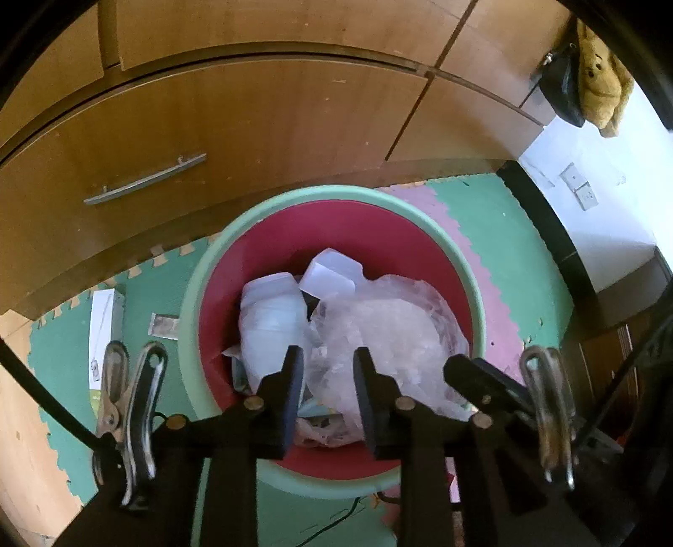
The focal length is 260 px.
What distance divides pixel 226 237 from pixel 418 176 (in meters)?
0.613

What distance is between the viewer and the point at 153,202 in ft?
0.860

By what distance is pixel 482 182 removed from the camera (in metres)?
0.775

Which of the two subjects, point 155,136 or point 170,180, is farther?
point 170,180

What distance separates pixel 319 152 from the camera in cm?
33.9

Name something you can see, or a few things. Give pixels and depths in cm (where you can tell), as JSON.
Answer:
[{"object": "metal bar handle", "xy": [146, 181], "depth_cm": 21.5}, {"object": "white wall", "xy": [597, 202]}]

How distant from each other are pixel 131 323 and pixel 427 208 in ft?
2.346

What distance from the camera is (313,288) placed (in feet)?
0.755

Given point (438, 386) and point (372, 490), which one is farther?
point (438, 386)

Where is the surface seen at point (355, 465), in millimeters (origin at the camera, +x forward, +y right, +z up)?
(155, 22, -130)

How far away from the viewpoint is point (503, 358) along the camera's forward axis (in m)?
0.497

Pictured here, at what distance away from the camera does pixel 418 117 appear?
1.140ft

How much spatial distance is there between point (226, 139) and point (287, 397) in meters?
0.278

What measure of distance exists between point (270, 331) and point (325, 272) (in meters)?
0.070

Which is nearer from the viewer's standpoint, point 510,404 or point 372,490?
point 510,404

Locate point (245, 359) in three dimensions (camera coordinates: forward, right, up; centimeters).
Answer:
(20.7, -6.8, -6.2)

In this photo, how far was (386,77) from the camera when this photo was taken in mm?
243

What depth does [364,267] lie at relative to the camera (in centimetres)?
29.3
